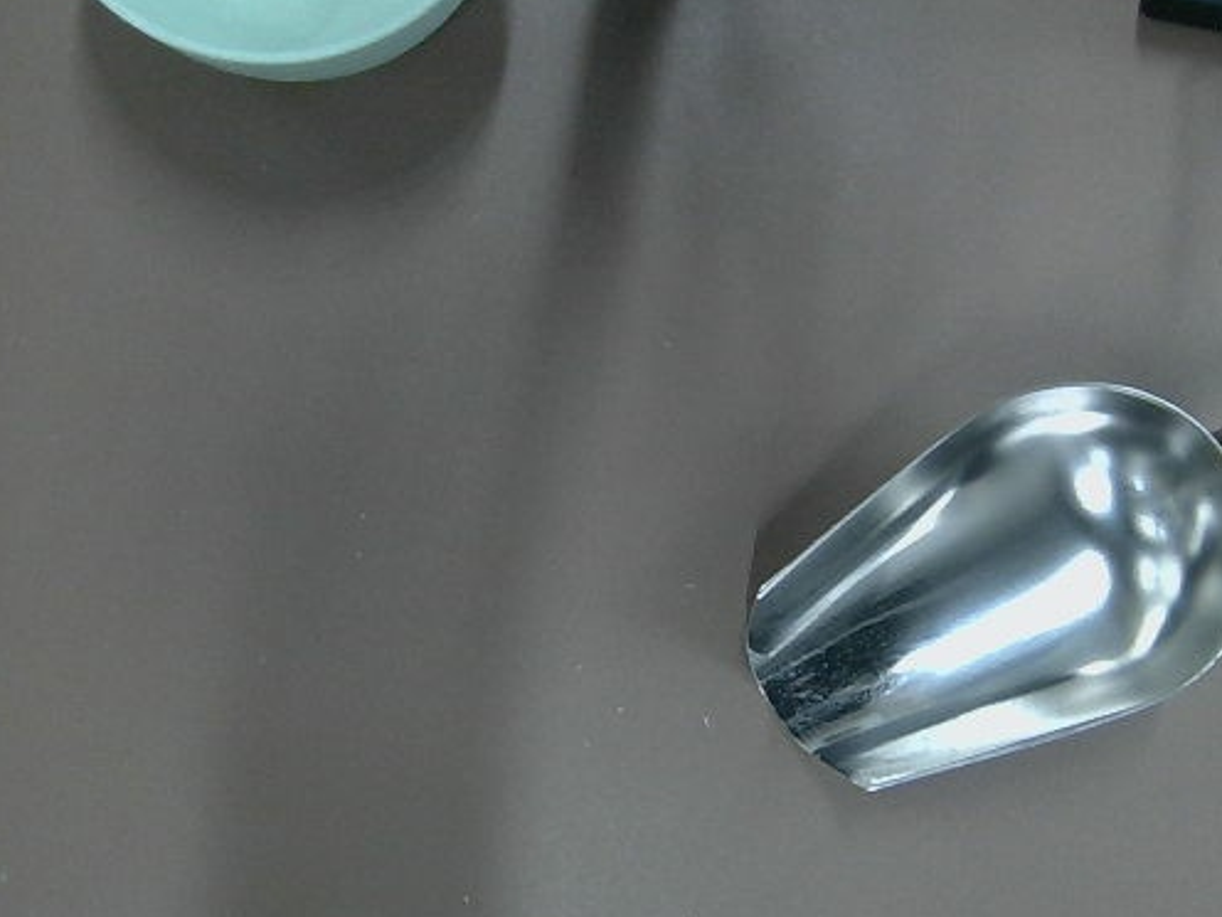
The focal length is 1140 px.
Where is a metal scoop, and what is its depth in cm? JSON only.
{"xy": [1011, 592], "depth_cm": 34.1}
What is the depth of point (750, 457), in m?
0.361
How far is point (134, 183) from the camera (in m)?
0.360
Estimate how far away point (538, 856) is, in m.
0.356
